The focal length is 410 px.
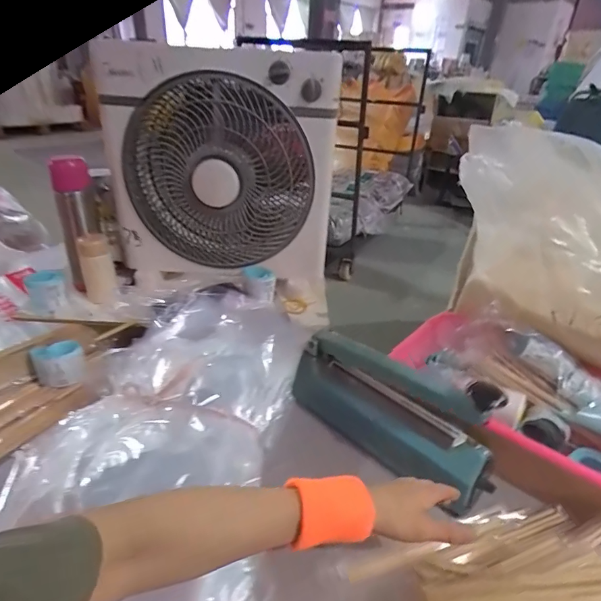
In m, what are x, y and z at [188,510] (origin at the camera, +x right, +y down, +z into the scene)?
(-0.091, 0.171, 0.332)

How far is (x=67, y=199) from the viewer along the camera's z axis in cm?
69.5

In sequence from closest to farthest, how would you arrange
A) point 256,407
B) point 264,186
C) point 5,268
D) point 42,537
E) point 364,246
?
1. point 42,537
2. point 256,407
3. point 264,186
4. point 5,268
5. point 364,246

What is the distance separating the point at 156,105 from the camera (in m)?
0.698

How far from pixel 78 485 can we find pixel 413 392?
410mm

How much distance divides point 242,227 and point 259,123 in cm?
18.1

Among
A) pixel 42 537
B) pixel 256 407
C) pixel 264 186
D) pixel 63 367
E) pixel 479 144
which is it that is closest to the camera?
pixel 42 537

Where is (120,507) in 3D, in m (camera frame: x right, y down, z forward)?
(-0.140, 0.161, 0.319)

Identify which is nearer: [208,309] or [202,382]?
[202,382]

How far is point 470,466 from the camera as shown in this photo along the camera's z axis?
49.1 centimetres

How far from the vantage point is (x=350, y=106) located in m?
2.174

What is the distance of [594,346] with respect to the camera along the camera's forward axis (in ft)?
2.021

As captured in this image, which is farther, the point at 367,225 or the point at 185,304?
the point at 367,225

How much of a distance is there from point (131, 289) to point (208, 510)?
0.447 m

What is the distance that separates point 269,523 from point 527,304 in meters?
0.540

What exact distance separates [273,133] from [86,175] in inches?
13.93

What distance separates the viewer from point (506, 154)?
34.02 inches

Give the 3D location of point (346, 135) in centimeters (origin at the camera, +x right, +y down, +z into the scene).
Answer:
(24.7, -89.5, 221.7)

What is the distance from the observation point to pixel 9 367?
0.651m

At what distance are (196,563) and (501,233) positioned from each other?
64.6 centimetres

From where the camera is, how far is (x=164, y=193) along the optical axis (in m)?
0.781

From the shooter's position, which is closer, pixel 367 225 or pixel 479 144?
pixel 479 144

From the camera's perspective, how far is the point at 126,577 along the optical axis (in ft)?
0.991
